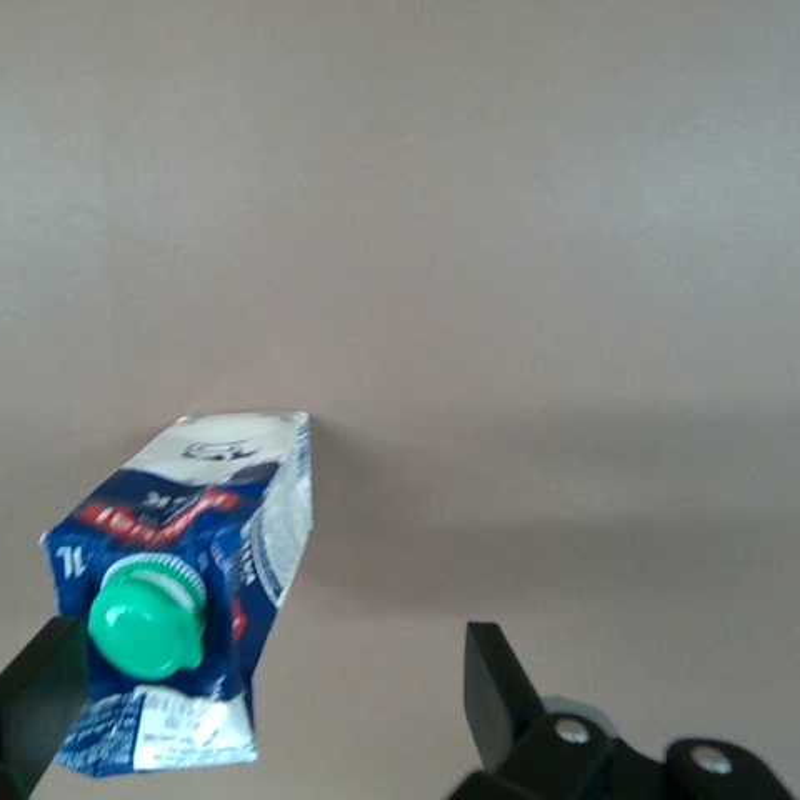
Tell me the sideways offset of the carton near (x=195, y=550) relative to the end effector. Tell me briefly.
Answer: Just about 2.7 cm left.
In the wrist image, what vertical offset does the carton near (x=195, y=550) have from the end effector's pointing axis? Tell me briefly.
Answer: About 1.2 cm up.
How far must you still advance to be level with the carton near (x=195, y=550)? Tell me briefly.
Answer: Still 3.0 cm.
